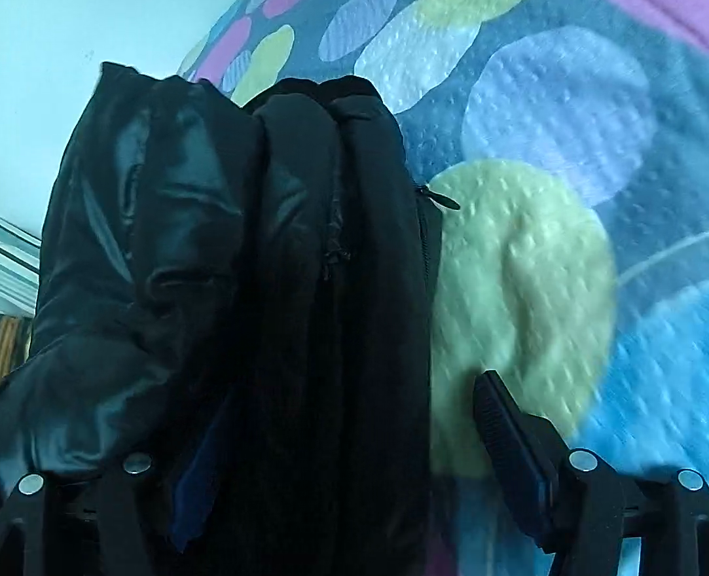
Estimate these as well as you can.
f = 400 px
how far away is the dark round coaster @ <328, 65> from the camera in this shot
no dark round coaster in view
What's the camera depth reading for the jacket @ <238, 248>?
~9.4 cm
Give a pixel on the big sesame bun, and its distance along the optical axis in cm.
can't see any big sesame bun
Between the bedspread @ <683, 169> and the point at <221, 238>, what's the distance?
~12.3 cm
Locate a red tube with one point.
not visible
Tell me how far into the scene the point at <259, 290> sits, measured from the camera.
~9.8 cm
